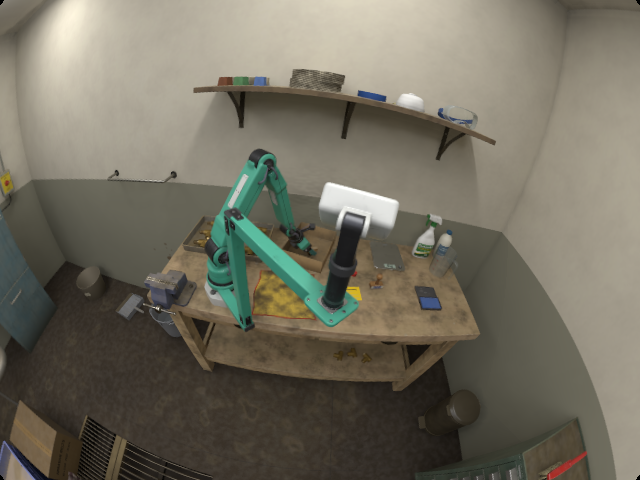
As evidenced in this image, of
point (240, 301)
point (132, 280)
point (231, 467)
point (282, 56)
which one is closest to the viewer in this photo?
point (240, 301)

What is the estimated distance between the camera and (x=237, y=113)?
0.919 m

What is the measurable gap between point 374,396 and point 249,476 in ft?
3.271

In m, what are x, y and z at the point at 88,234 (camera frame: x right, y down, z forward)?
(-2.098, -0.050, 1.443)

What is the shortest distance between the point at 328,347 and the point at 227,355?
0.645m

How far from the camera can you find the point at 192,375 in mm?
1313

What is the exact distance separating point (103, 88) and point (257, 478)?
2439mm

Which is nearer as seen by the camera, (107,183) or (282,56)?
(282,56)

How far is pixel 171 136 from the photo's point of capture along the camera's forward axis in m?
1.005

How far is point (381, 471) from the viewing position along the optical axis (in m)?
0.949

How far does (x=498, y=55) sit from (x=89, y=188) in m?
2.682

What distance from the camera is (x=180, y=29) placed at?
66.9 cm

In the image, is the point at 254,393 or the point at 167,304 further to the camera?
the point at 254,393

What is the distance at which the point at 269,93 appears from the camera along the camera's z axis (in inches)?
35.42

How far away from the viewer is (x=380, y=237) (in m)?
0.300

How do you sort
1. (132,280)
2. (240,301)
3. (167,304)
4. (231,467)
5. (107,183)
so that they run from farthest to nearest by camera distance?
(132,280), (107,183), (231,467), (167,304), (240,301)

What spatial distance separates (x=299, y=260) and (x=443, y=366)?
5.124 ft

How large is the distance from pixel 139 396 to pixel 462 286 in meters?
2.486

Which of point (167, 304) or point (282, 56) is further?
point (282, 56)

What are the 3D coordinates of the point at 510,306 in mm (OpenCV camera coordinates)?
(1148, 401, 1081)

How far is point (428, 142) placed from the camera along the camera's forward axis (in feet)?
3.260

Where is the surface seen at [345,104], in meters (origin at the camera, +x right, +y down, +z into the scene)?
(0.111, -0.589, 0.922)

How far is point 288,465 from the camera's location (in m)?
0.956
